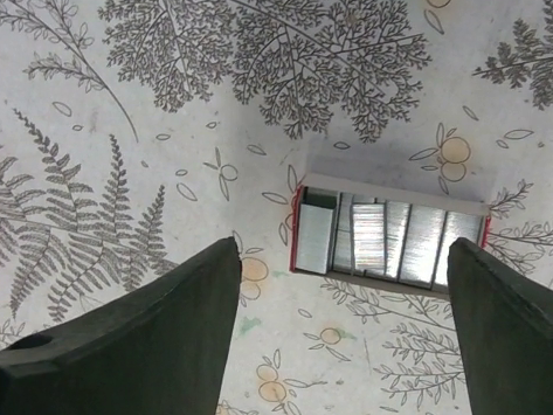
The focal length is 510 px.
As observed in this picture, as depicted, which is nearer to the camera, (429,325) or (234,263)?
(234,263)

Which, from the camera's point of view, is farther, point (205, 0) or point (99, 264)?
point (99, 264)

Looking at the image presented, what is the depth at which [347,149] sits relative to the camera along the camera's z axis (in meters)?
0.184

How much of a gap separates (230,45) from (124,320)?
0.399 ft

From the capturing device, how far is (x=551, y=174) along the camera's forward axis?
0.165m

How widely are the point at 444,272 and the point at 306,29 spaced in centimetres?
10.2

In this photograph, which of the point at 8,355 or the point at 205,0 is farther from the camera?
the point at 205,0

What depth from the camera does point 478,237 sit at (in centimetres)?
17.5

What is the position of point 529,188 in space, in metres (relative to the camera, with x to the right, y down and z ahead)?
(0.090, -0.007, 0.169)

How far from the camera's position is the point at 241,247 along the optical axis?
0.211 meters

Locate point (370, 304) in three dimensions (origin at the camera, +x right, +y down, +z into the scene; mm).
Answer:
(38, 39, 203)

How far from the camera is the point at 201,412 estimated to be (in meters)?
0.116

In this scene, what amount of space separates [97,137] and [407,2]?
0.132 meters

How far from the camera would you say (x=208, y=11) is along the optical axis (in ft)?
0.597

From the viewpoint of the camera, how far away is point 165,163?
0.683 ft

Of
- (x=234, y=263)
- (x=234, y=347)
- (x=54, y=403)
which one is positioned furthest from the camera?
(x=234, y=347)

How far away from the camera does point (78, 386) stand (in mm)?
66

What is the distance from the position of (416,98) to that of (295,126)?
1.79 inches

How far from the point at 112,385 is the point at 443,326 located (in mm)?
153

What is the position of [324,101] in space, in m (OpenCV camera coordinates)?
(0.018, -0.038, 0.180)

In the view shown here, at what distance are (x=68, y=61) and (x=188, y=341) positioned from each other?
0.144 m

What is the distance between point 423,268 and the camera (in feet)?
0.615

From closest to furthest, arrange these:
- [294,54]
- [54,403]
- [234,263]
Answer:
[54,403] → [234,263] → [294,54]
